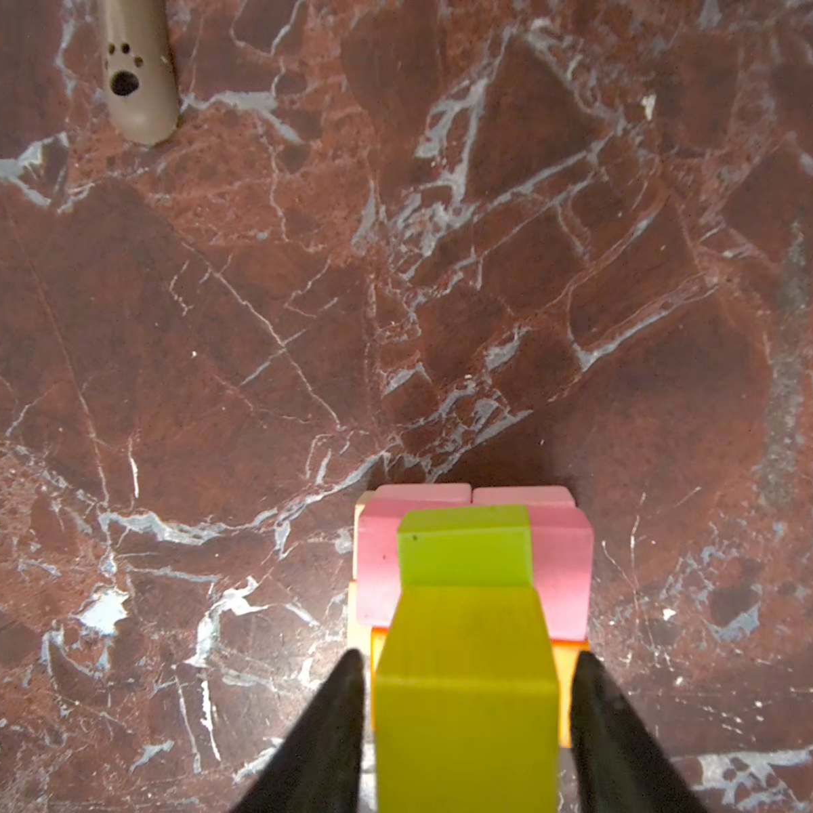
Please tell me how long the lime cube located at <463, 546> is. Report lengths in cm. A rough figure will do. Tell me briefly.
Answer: Roughly 3 centimeters at its longest.
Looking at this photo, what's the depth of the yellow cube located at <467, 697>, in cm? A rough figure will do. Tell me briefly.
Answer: Depth: 7 centimeters.
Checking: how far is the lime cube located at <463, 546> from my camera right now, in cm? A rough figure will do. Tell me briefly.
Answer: About 10 centimeters from the camera.
